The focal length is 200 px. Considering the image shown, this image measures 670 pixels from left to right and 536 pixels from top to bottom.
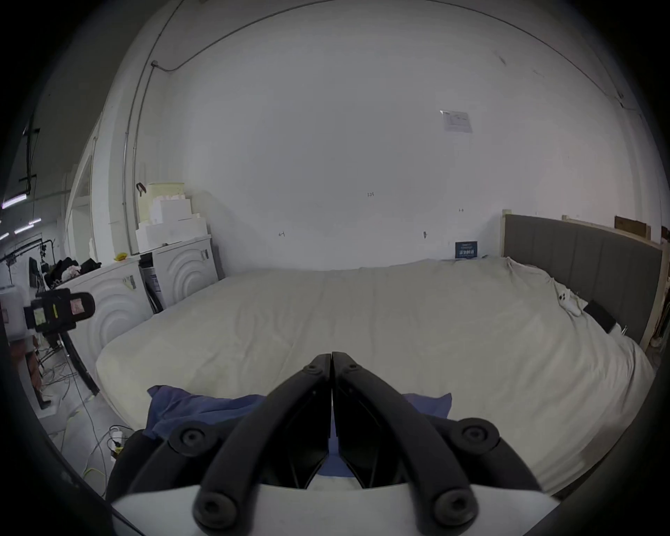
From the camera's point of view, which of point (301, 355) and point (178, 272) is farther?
point (178, 272)

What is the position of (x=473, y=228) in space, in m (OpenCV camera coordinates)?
(0.944, -0.275, 1.133)

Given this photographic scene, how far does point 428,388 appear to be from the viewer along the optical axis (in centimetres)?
33.6

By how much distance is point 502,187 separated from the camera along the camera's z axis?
100.4 centimetres

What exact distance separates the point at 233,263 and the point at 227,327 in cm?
101.0

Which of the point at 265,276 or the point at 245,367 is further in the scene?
the point at 265,276

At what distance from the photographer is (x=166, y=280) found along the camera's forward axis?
936mm

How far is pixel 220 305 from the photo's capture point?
2.751 feet

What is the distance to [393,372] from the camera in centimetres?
40.0

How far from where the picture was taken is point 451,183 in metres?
1.086

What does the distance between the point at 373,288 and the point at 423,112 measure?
1.220m

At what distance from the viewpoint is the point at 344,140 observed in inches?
44.54

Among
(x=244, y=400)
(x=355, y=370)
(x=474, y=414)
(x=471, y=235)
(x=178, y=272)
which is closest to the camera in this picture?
(x=355, y=370)

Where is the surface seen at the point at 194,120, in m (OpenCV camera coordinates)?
(-1.329, -1.397, 1.211)

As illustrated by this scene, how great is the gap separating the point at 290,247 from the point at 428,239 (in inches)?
37.53

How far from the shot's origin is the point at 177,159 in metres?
1.337

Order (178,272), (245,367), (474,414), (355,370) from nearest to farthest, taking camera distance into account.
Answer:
(355,370) < (474,414) < (245,367) < (178,272)

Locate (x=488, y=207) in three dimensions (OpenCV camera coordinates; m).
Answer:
(1.066, -0.421, 1.069)

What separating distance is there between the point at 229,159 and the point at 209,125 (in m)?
0.478

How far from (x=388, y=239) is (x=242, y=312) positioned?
968 mm

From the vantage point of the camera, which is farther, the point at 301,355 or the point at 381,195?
the point at 381,195

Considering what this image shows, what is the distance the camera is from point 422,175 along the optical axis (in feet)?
3.648

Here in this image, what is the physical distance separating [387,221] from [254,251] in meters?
1.003
